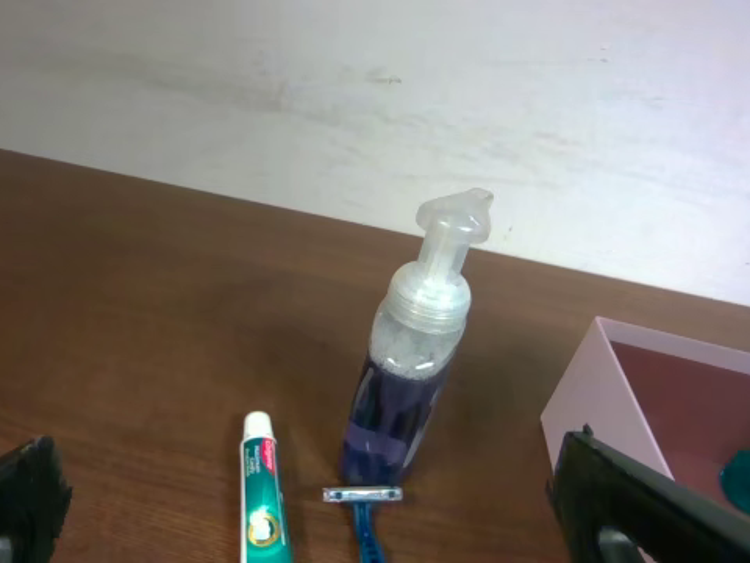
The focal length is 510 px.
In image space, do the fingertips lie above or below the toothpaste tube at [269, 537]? Above
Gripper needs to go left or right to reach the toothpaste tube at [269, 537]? Left
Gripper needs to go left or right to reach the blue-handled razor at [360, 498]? Right
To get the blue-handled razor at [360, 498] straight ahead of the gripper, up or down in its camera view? Down
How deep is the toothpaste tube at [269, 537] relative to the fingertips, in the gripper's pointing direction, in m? 0.095 meters
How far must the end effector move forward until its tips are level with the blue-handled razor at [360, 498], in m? 0.133 meters
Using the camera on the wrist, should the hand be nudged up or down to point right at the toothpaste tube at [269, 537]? Down
